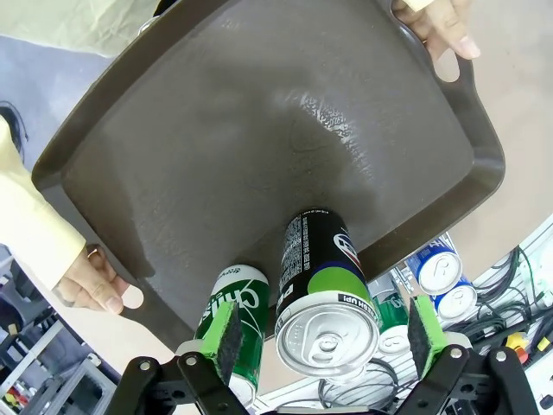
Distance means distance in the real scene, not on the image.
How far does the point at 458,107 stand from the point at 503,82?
0.228 m

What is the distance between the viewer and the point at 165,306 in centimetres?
31.9

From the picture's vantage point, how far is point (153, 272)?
306mm

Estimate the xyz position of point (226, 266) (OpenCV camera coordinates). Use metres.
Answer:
(-0.047, 0.053, 0.296)

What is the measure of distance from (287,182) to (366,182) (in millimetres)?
68

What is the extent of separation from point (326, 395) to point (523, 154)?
2.417 feet

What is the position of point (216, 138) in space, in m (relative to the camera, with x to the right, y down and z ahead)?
(-0.050, -0.061, 0.255)

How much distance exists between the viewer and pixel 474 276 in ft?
1.456

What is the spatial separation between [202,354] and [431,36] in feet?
0.812

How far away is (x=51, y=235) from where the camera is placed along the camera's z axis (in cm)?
23.2

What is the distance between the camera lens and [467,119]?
0.225m

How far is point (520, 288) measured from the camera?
60.9cm

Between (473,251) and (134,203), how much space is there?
1.570ft

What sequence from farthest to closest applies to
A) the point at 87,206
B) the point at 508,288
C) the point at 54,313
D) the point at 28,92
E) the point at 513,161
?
the point at 54,313, the point at 28,92, the point at 508,288, the point at 513,161, the point at 87,206

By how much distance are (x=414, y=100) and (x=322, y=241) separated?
14.3cm

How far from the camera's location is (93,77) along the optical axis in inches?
47.63

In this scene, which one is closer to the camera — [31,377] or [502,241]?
[502,241]

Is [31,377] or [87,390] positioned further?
[31,377]

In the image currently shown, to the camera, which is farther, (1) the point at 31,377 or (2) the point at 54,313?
(1) the point at 31,377

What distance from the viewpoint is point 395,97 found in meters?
0.234

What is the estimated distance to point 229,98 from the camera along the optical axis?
0.243 metres

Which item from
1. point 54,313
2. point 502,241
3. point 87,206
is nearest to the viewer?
point 87,206

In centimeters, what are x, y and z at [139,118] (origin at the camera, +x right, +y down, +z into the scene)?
(-12.0, -8.2, 25.1)
